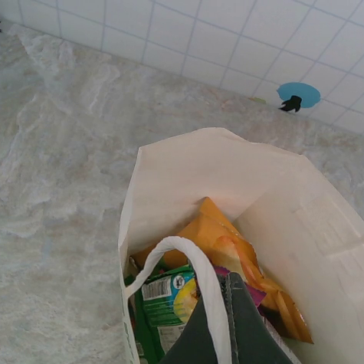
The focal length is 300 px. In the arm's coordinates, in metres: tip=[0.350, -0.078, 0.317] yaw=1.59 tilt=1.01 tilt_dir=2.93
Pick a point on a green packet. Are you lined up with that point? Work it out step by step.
Green packet: at (160, 295)
Going straight down, the gripper lands at: (146, 326)
Gap right in the picture ≈ 0.007 m
Gap up in the picture ≈ 0.024 m
Picture right, in the arm's axes = (cos(yaw), sin(yaw)) = (cos(1.59), sin(1.59)) = (-0.019, 1.000)
Picture up, in the arm's axes = (-sin(yaw), cos(yaw)) = (-1.000, -0.019)
Move = gap right × picture right + gap up × picture up = 0.007 × (-0.019, 1.000) + 0.024 × (-1.000, -0.019) = (-0.024, 0.007) m
Target = tip + move = (0.350, -0.078) + (-0.024, 0.007) = (0.326, -0.071) m
Length of the move = √((-0.024)² + 0.007²) = 0.025 m
Lined up (within 0.02 m)? 0.025 ≥ 0.02, so no
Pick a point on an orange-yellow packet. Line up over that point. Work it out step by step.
Orange-yellow packet: at (225, 241)
Going straight down, the gripper lands at: (146, 326)
Gap right in the picture ≈ 0.059 m
Gap up in the picture ≈ 0.069 m
Picture right, in the arm's axes = (cos(yaw), sin(yaw)) = (cos(1.59), sin(1.59)) = (-0.019, 1.000)
Picture up, in the arm's axes = (-sin(yaw), cos(yaw)) = (-1.000, -0.019)
Move = gap right × picture right + gap up × picture up = 0.059 × (-0.019, 1.000) + 0.069 × (-1.000, -0.019) = (-0.070, 0.058) m
Target = tip + move = (0.350, -0.078) + (-0.070, 0.058) = (0.280, -0.020) m
Length of the move = √((-0.070)² + 0.058²) = 0.091 m
Lined up before the move (within 0.02 m)? 0.091 ≥ 0.02, so no
